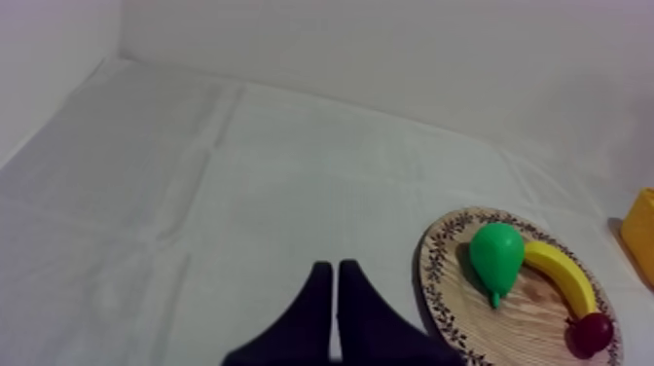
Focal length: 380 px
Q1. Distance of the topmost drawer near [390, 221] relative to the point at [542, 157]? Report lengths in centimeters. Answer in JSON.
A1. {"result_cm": null}

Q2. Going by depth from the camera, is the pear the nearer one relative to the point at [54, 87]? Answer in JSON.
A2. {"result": true}

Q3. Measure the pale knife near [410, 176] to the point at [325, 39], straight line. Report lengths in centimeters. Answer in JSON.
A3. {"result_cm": null}

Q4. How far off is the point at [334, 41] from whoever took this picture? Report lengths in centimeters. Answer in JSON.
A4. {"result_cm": 63.0}

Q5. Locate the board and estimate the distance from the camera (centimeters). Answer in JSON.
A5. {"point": [448, 292], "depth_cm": 36.6}

